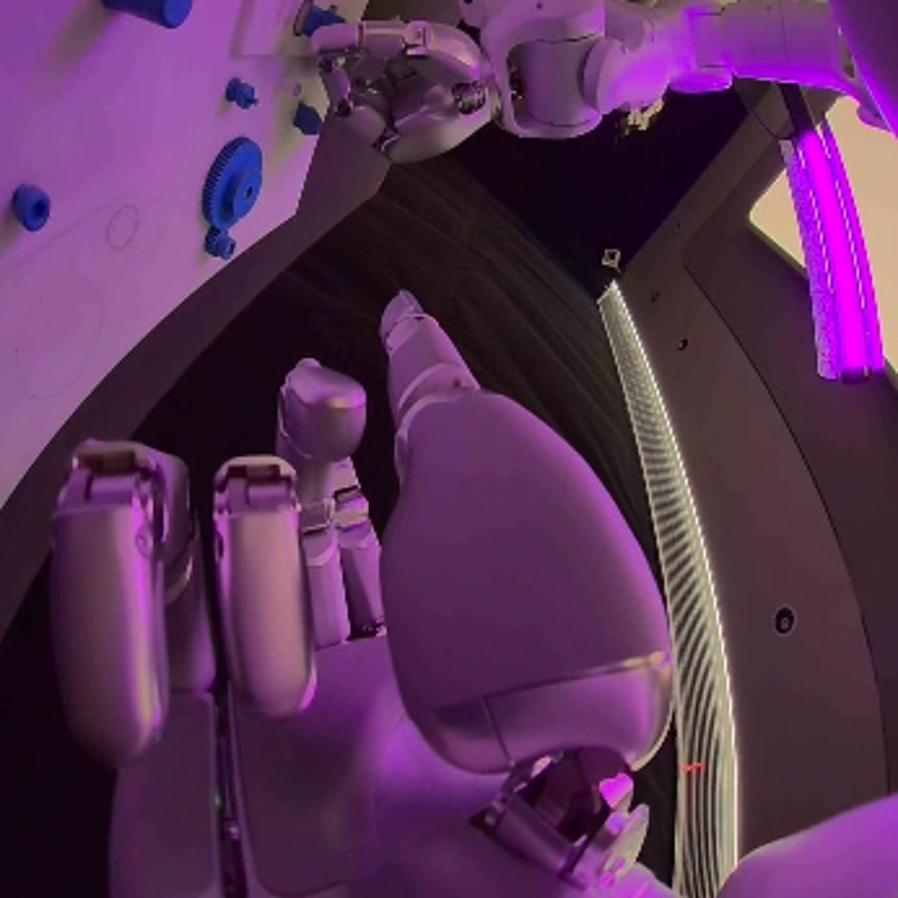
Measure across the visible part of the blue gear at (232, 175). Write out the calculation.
Real size: about 5.1 cm
Endpoints: (232, 141), (232, 224)
Apparent size = 224 - 141 = 83 px
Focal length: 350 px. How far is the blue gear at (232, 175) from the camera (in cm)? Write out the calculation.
Distance = focal length * real size / apparent size = 350 * 5.1 / 83 = 21.5 cm
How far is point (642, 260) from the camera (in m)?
2.228
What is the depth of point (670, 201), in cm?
206.5
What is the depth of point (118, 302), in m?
0.172
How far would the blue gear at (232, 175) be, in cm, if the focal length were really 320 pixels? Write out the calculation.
Distance = focal length * real size / apparent size = 320 * 5.1 / 83 = 19.7 cm
